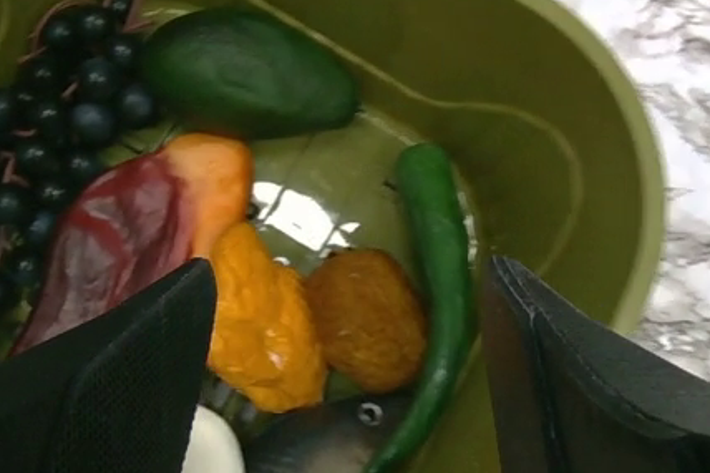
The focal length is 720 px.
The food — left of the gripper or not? yes
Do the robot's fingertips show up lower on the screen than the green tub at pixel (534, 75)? Yes.
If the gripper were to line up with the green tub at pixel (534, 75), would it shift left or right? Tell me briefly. Should be right.
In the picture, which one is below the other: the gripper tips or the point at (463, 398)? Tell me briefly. The point at (463, 398) appears below the gripper tips in the picture.
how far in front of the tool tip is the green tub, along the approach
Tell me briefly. 12.0 centimeters along the approach axis.
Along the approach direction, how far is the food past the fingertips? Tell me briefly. Around 7.0 centimeters to go.
